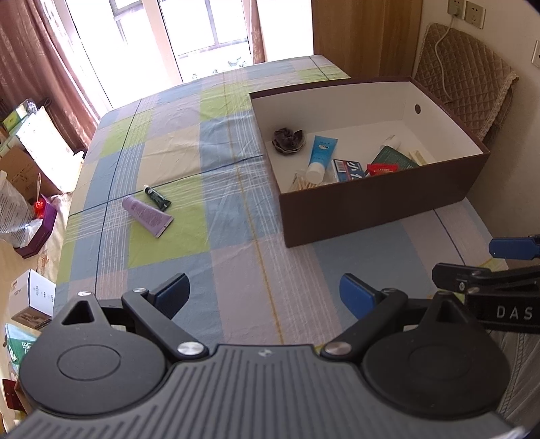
Seen from the camera, of the surface at (128, 192) and the surface at (155, 242) the further one is the surface at (128, 192).
In this image, the depth of the surface at (248, 305) is roughly 32 centimeters.
Seen from the camera, the surface at (151, 27) lies at a depth of 123 centimeters.
The distance from the camera to the surface at (330, 106) is 45 centimeters.
Given the surface at (177, 230) and the surface at (210, 34), the farther one from the lens is the surface at (210, 34).
Taking depth into account, the surface at (155, 242) and the surface at (210, 34) are 320 centimeters apart.
